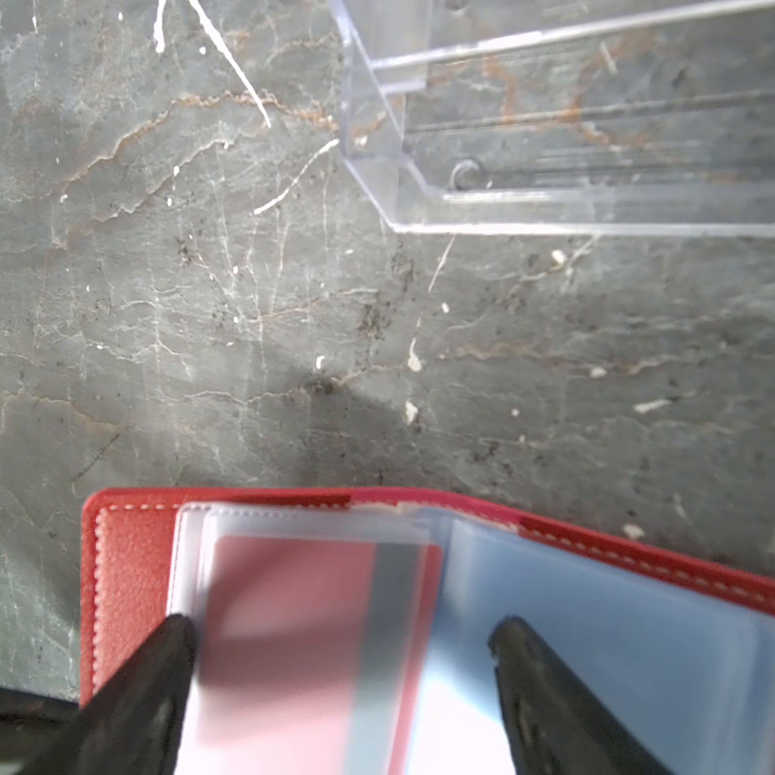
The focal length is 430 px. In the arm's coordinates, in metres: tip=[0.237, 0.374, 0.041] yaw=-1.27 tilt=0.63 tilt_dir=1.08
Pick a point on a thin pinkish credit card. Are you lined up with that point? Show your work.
Thin pinkish credit card: pixel (291, 604)
Spot straight below the gripper: (343, 635)
Gap right in the image ≈ -0.003 m
Gap up in the image ≈ 0.013 m
Image right, in the arm's axes = (cos(yaw), sin(yaw)) = (cos(-1.27), sin(-1.27)) = (0.296, -0.955)
Image up, in the arm's axes = (-sin(yaw), cos(yaw)) = (0.955, 0.296)
Move = gap right · image right + gap up · image up = -0.003 · (0.296, -0.955) + 0.013 · (0.955, 0.296) = (0.012, 0.007) m
Target = tip + move = (0.237, 0.374) + (0.012, 0.007) = (0.249, 0.381) m
Length of the move = √(0.012² + 0.007²) = 0.014 m
Lined up (within 0.02 m)? 0.014 < 0.02, so yes
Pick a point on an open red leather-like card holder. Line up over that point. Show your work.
Open red leather-like card holder: pixel (130, 570)
Spot straight below the gripper: (343, 635)
Gap right in the image ≈ -0.039 m
Gap up in the image ≈ 0.015 m
Image right, in the arm's axes = (cos(yaw), sin(yaw)) = (cos(-1.27), sin(-1.27)) = (0.296, -0.955)
Image up, in the arm's axes = (-sin(yaw), cos(yaw)) = (0.955, 0.296)
Move = gap right · image right + gap up · image up = -0.039 · (0.296, -0.955) + 0.015 · (0.955, 0.296) = (0.003, 0.042) m
Target = tip + move = (0.237, 0.374) + (0.003, 0.042) = (0.240, 0.416) m
Length of the move = √(0.003² + 0.042²) = 0.042 m
Lined up already (within 0.02 m)? 0.042 ≥ 0.02, so no
